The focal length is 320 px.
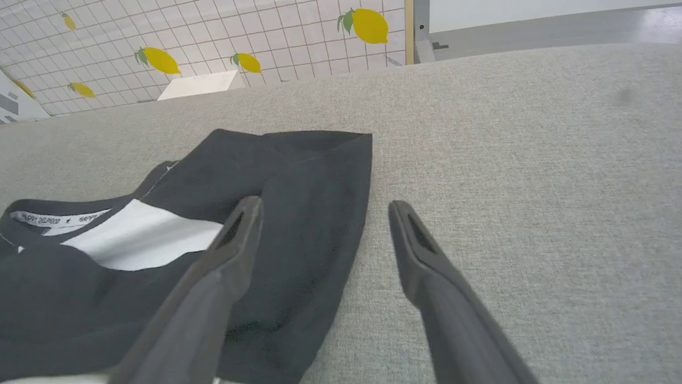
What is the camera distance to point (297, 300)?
0.17 metres

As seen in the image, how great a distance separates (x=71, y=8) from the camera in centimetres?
72.6

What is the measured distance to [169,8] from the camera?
724mm

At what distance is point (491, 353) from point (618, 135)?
0.788ft

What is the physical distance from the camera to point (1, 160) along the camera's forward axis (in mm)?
349

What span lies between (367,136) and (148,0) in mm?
810

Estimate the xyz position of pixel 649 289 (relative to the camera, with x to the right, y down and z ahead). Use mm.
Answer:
(148, 47, 161)

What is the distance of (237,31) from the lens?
0.77 meters

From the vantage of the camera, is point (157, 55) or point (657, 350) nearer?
point (657, 350)

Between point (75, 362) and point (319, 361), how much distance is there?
126 mm

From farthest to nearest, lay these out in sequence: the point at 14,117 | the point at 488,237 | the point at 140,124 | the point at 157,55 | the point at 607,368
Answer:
1. the point at 14,117
2. the point at 157,55
3. the point at 140,124
4. the point at 488,237
5. the point at 607,368

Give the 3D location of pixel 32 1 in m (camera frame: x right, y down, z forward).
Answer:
(-0.810, -0.501, 0.711)

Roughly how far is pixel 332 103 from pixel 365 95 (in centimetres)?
3.2

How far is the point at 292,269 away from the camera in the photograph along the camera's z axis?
177 millimetres

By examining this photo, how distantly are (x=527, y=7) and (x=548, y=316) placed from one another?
96.6cm

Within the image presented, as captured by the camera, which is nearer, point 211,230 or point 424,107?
point 211,230

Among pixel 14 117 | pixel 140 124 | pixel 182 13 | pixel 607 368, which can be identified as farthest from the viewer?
pixel 14 117

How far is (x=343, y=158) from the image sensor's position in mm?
222

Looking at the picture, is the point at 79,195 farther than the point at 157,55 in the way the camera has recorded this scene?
No

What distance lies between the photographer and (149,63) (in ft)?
2.78

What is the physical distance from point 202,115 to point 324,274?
0.24m

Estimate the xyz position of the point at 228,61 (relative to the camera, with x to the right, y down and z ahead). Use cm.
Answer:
(-31.0, -35.8, 83.3)

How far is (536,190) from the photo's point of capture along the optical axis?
203mm
